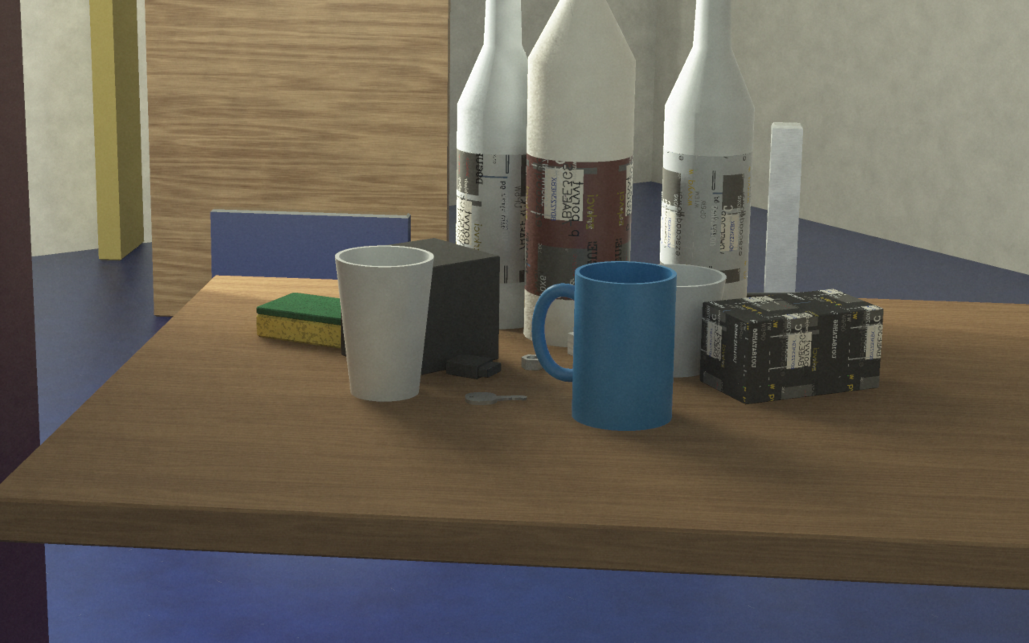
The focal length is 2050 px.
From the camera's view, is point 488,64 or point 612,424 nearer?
point 612,424

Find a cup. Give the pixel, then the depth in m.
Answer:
[384,318], 1.513 m

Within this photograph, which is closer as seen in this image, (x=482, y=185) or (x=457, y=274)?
(x=457, y=274)

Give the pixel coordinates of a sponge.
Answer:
[301, 319]

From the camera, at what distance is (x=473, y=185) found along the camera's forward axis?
1726 millimetres

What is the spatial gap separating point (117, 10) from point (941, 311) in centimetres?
322.1

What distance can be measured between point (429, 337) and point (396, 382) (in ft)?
0.267

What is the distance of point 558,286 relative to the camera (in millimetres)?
1504

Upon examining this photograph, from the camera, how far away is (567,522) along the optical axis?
128.6 cm

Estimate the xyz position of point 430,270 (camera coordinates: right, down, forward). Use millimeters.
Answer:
(-62, -38, 1528)

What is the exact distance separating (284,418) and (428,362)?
0.521 ft

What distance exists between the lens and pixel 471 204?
1732 mm

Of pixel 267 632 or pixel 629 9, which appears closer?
pixel 267 632

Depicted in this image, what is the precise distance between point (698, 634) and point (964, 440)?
129.3 centimetres

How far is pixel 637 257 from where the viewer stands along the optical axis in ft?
16.139

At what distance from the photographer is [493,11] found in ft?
5.604

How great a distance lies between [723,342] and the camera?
1.562 metres

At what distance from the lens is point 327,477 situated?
1.364 metres

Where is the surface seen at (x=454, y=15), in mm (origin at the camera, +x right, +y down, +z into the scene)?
(-157, -802, 5385)
